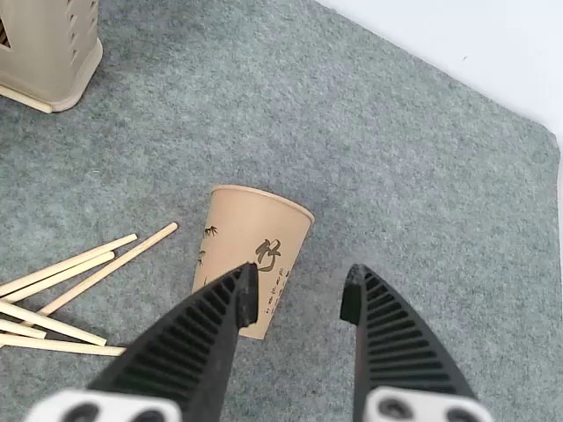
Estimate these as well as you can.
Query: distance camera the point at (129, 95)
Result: 0.300 metres.
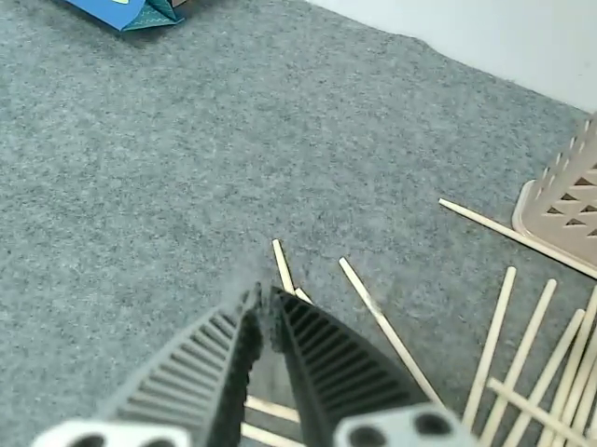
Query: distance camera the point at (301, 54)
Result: 0.416 metres.
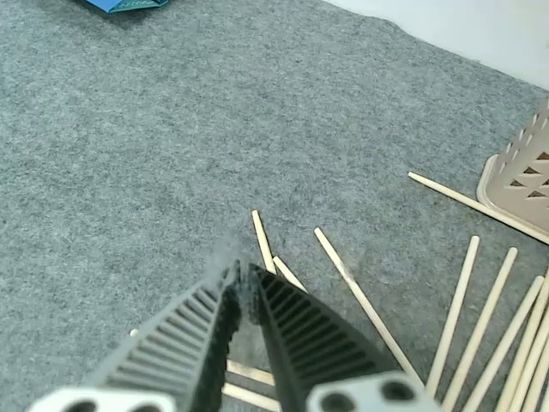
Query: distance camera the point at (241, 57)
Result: 0.377 metres.
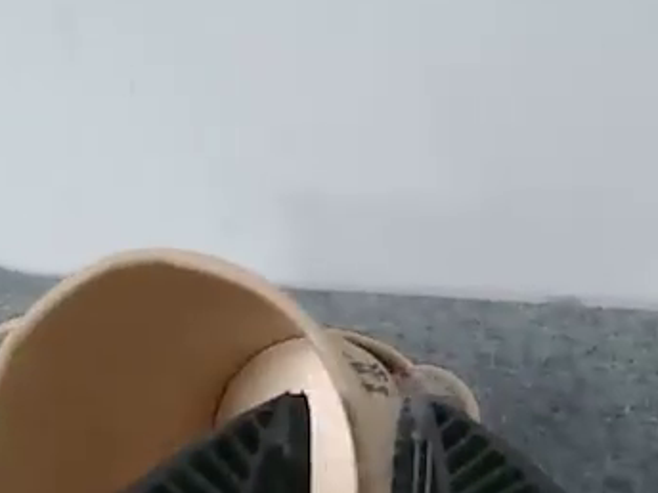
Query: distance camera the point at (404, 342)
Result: 0.417 metres.
